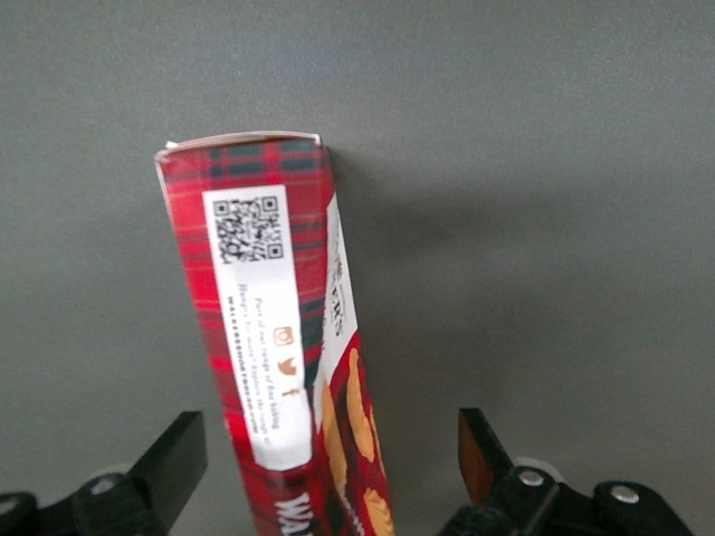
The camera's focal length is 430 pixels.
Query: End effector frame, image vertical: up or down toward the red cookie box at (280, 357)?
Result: up
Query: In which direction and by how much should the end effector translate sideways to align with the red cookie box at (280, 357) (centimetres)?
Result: left 0.8
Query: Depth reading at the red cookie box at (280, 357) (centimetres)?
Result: 10.6
